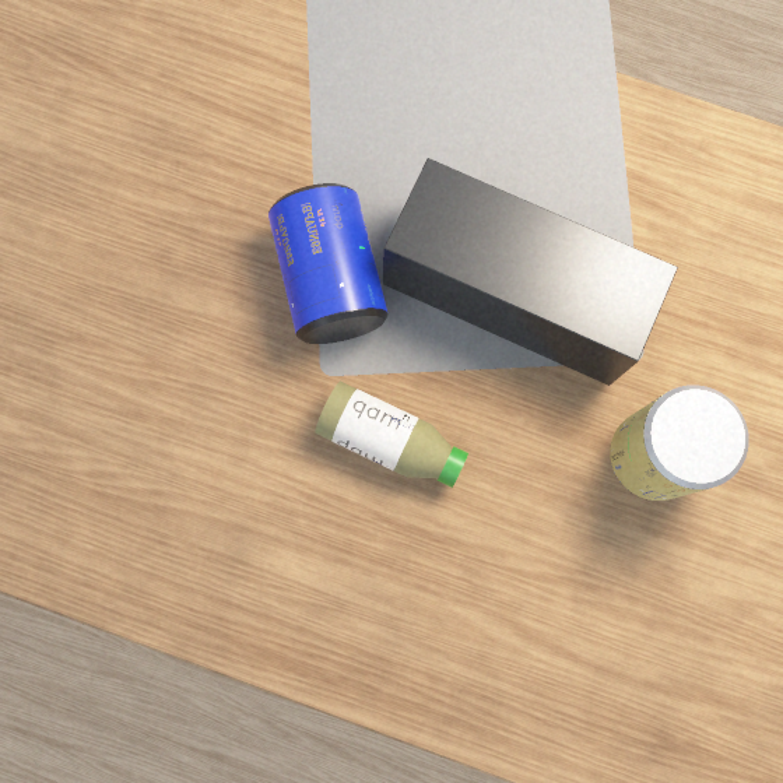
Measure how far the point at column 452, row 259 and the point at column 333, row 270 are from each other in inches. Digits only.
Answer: 3.6
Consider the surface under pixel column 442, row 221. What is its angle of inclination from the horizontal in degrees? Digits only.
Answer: 0
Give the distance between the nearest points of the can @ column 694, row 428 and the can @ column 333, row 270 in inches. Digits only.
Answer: 8.0
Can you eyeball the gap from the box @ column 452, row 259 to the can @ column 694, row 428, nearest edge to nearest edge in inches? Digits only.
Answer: 1.2
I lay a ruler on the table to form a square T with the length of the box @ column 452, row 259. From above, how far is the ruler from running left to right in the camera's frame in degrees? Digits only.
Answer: 69
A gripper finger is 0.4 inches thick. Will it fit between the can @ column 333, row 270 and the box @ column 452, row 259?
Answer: No.
